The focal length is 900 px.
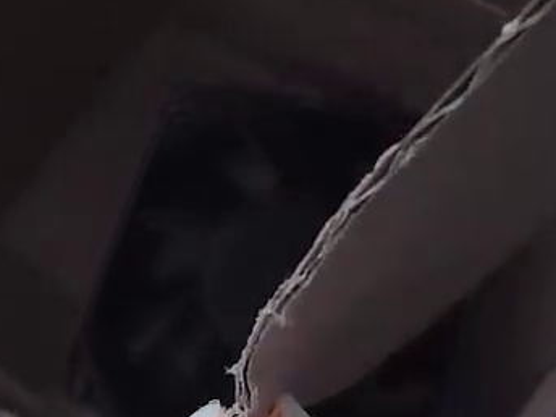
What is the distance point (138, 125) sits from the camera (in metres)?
0.287

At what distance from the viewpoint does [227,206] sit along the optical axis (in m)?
0.256

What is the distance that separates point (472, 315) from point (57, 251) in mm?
127

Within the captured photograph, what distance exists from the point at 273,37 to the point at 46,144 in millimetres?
80

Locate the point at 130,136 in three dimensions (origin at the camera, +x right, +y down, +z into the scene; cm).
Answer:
(-4.8, -2.4, 28.6)

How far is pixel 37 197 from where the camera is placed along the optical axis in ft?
0.911

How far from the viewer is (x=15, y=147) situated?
26.7cm

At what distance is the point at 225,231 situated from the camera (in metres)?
0.253

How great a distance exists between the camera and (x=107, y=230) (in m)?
0.272

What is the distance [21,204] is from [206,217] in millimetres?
65

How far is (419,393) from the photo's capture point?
0.234 metres

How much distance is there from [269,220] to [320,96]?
0.150ft

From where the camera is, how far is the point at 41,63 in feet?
0.848

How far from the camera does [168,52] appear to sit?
29.4cm

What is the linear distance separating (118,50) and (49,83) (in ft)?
0.100

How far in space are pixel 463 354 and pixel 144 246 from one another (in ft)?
0.313

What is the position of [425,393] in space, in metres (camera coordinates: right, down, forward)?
(0.040, 0.050, 0.235)

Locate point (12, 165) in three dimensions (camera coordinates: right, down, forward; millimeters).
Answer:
(-83, -14, 269)
